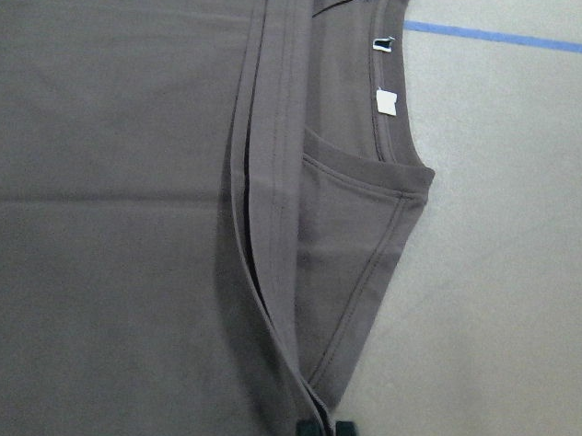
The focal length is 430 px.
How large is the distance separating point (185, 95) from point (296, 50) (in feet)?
0.276

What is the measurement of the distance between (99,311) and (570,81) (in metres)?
0.340

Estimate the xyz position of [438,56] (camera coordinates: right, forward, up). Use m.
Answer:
(0.107, 0.307, 0.117)

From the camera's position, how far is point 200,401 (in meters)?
0.191

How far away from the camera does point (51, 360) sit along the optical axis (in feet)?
0.638

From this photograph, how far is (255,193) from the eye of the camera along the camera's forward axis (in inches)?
9.24

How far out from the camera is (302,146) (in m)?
0.258

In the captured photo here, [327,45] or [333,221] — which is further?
[327,45]

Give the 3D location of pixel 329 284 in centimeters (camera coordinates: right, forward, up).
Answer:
(2.0, 21.9, -3.4)

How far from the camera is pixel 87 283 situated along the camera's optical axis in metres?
0.212

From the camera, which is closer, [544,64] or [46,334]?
[46,334]

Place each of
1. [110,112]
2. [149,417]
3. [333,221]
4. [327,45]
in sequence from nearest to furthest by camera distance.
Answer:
1. [149,417]
2. [333,221]
3. [110,112]
4. [327,45]

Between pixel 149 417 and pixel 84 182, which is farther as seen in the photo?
pixel 84 182

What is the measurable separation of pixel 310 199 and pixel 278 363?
0.301ft

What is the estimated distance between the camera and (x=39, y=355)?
19.5 centimetres

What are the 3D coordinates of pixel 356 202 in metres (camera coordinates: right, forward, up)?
(0.038, 0.243, 0.009)

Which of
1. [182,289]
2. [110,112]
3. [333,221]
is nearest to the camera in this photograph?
[182,289]

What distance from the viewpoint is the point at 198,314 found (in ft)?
0.683

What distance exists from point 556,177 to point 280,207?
0.571 feet

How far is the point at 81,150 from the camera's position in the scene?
0.815ft

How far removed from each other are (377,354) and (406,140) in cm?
13.3

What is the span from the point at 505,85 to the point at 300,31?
0.489ft

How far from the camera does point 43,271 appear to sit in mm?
213
